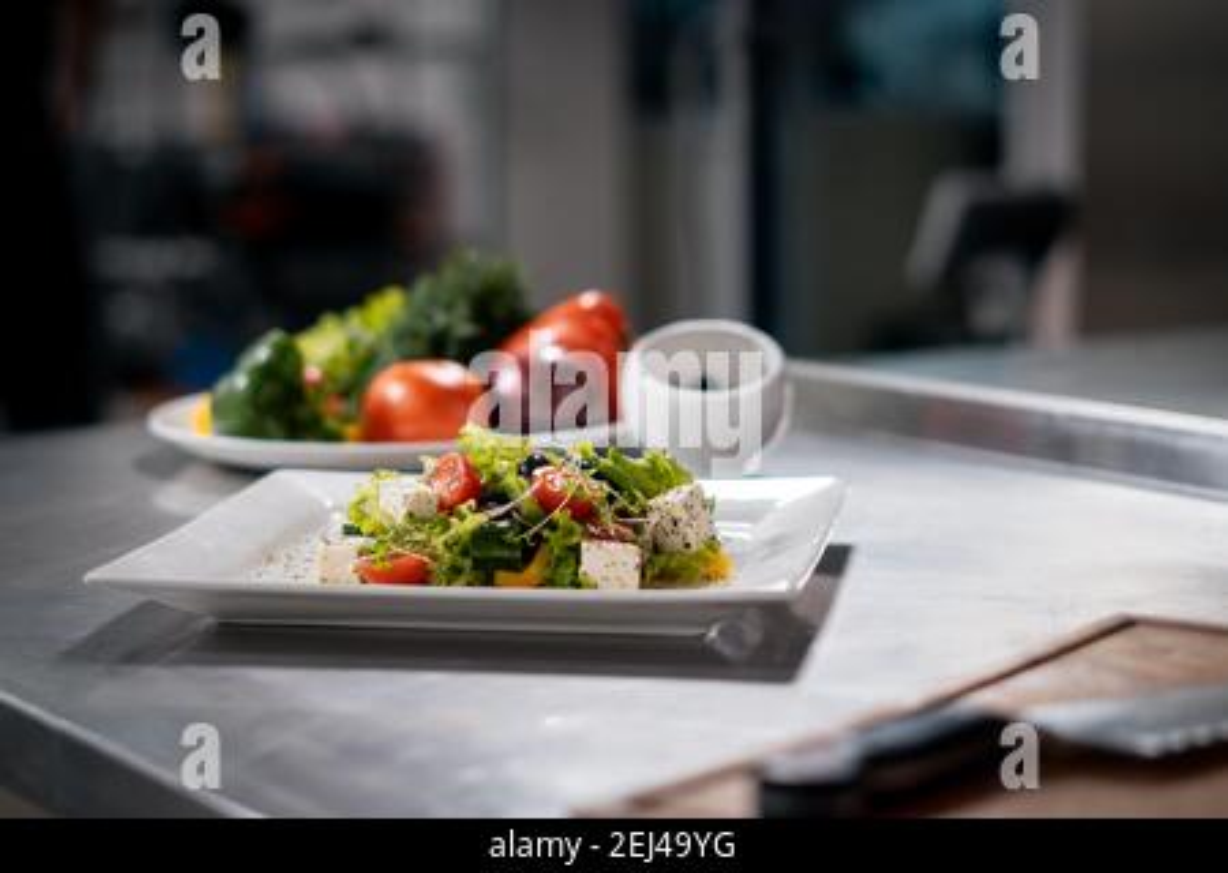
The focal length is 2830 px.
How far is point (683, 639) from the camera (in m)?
1.09
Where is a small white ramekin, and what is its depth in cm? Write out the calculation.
Pixel: (705, 410)
Opposite edges: (623, 375), (787, 413)
Apparent size = sqrt((787 - 623)^2 + (413 - 375)^2) = 168 px
Real size ≈ 8.1 cm
Distance = focal length * real size / apparent size = 2830 * 8.1 / 168 = 136.4 cm
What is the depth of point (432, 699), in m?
1.03
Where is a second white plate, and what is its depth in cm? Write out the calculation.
Pixel: (309, 448)
Opposite edges: (151, 432), (604, 443)
Apparent size = sqrt((604 - 151)^2 + (443 - 432)^2) = 453 px
Real size ≈ 22.7 cm
Distance = focal length * real size / apparent size = 2830 * 22.7 / 453 = 141.8 cm
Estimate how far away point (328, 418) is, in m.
1.49
